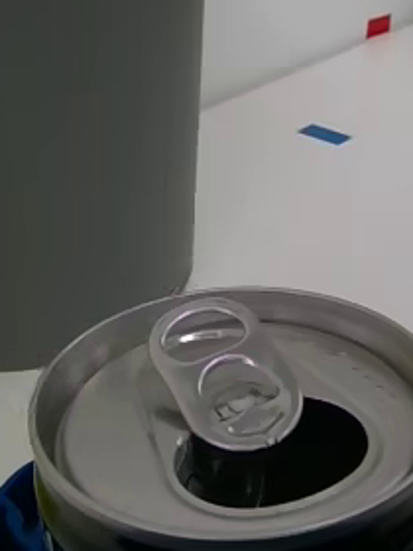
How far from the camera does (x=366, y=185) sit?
1.575 ft

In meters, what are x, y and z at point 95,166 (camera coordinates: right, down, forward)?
(-0.043, -0.043, 0.303)

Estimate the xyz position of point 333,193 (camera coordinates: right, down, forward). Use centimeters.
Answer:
(7.9, -5.1, 47.5)

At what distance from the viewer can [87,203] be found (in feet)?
1.018

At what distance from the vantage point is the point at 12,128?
280 millimetres

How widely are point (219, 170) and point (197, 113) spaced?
158mm

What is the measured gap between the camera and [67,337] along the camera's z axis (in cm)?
34.3

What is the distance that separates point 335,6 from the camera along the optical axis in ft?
2.243

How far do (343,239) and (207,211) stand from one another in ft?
0.279

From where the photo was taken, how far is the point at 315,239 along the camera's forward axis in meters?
0.430

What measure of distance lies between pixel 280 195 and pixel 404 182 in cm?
8.1

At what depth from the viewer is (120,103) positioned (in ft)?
0.967

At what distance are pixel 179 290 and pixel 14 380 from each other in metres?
0.091

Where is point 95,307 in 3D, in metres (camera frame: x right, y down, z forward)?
(-0.048, 0.013, 0.341)

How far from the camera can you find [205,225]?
449 mm

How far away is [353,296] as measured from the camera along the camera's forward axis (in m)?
0.382
